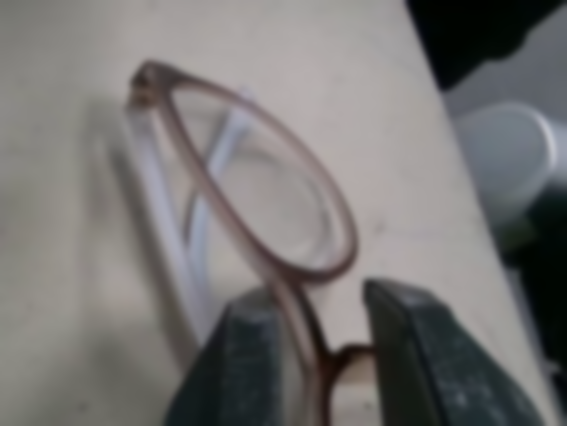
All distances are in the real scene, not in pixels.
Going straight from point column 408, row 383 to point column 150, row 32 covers 11.4cm.
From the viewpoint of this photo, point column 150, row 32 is 14.7cm away.
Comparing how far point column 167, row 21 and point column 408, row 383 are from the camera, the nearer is point column 408, row 383.
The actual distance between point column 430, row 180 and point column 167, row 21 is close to 8.4cm.
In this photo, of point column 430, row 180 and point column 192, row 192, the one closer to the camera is point column 192, row 192.
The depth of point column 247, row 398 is 6.7cm.
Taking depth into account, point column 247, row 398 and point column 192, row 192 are 6.7cm apart.
